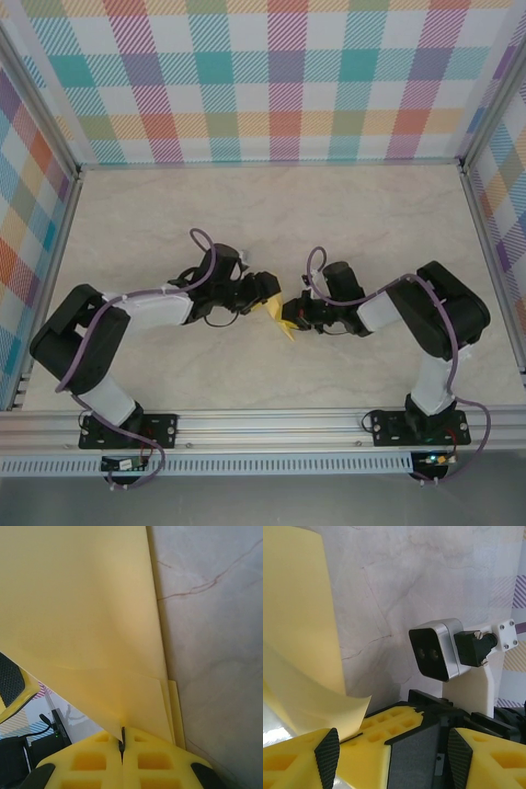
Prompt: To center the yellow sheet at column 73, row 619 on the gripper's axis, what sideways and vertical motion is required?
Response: left 0.7 inches / up 2.0 inches

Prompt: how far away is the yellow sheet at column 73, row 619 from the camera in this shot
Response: about 3.2 inches

